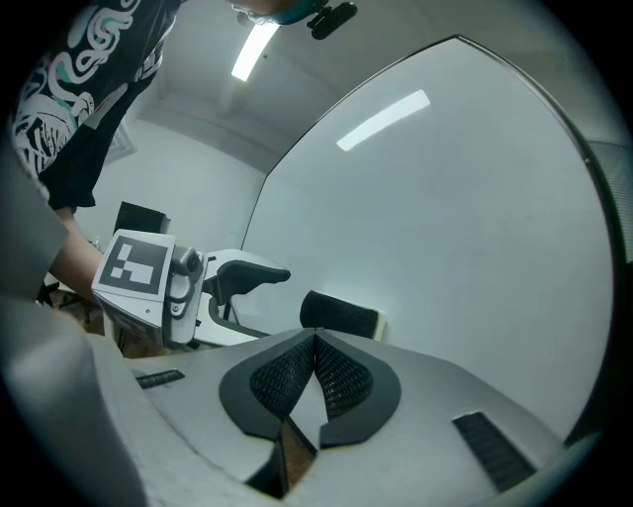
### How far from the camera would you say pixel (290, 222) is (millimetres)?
371

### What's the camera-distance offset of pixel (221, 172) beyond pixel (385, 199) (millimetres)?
858

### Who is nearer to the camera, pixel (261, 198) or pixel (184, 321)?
pixel (184, 321)

